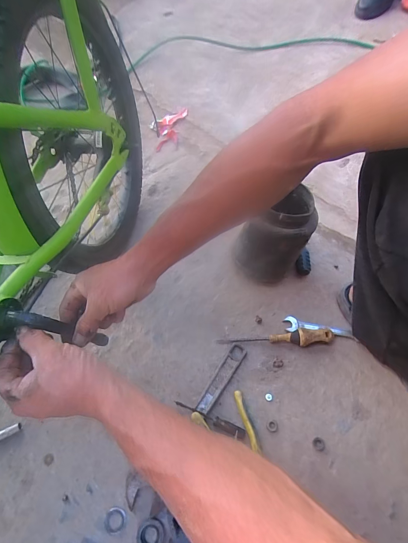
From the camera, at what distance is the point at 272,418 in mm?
491

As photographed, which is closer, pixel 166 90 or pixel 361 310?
pixel 361 310

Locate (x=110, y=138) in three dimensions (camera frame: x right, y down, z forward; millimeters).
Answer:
(-146, -208, 452)

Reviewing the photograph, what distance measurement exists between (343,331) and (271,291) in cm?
15.8

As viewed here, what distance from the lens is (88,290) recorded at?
13.90 inches

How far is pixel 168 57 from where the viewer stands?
1.014m

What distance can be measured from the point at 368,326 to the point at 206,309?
294mm

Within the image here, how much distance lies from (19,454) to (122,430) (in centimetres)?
32.1

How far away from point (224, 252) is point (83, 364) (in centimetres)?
44.0

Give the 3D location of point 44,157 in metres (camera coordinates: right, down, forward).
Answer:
(-0.270, -0.194, 0.491)

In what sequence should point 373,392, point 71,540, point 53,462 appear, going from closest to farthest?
point 71,540, point 53,462, point 373,392

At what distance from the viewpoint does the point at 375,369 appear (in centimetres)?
53.8

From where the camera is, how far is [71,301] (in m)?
0.370

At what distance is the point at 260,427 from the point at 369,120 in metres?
0.458

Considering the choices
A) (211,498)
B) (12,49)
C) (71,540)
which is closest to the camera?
(211,498)

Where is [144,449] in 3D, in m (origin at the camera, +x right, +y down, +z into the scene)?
(-0.052, 0.155, 0.253)

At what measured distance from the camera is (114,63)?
54.8 cm

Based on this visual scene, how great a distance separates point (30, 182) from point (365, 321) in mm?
531

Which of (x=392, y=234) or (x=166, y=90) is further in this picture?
(x=166, y=90)

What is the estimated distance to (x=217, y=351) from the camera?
0.550 metres

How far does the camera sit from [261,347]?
0.553m

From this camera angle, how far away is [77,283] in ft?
1.205

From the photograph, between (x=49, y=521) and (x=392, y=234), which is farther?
(x=49, y=521)
